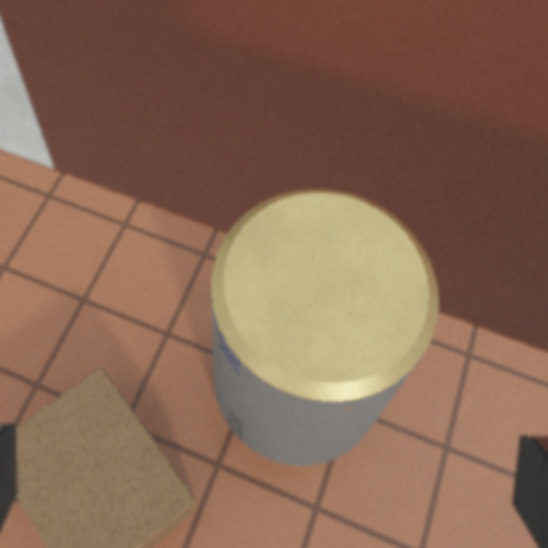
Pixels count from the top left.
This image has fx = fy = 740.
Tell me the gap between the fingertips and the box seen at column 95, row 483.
roughly 17.7 cm
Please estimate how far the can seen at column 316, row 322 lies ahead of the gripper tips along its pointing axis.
roughly 9.7 cm
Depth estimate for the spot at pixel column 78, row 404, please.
roughly 30.1 cm
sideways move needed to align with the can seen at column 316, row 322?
2.1 cm right
